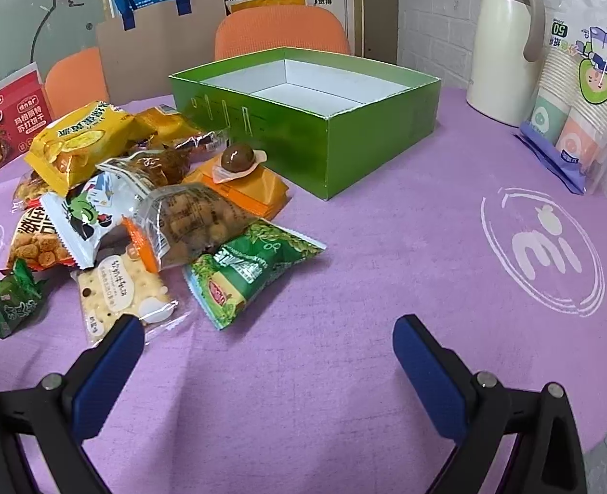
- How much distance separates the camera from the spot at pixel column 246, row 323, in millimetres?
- 157 mm
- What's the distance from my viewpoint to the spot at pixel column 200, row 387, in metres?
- 0.130 m
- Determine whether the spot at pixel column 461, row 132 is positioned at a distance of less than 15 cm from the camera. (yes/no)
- no
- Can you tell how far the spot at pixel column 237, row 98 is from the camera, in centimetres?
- 23.2 cm
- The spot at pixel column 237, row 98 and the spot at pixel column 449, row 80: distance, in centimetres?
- 67.9 cm
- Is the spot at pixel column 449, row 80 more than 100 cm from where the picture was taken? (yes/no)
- no
